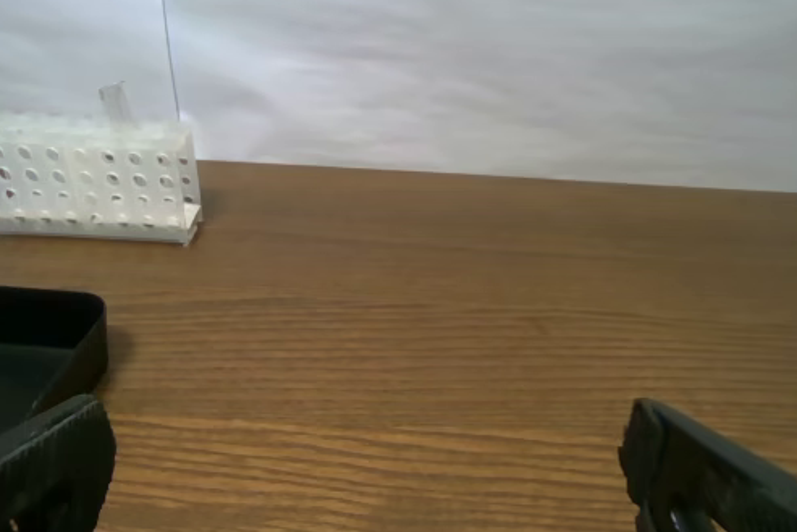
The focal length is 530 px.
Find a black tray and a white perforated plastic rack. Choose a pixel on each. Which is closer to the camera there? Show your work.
Black tray: at (15, 358), depth ≈ 33.6 cm
White perforated plastic rack: at (68, 177), depth ≈ 43.6 cm
Compare the depths: 33.6 < 43.6
Answer: black tray
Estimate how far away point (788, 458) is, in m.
0.306
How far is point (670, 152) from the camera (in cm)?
60.2
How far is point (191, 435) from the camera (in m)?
0.298
